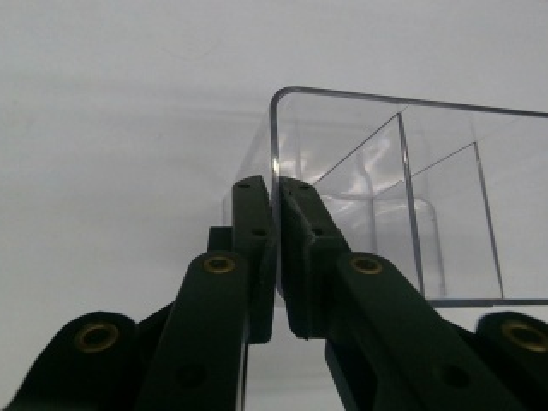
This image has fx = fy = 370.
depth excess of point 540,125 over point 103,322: 7.5 cm
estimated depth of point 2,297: 16.0 cm
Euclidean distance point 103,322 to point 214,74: 18.2 cm
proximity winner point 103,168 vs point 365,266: Point 365,266
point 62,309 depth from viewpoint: 16.5 cm
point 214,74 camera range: 21.4 cm
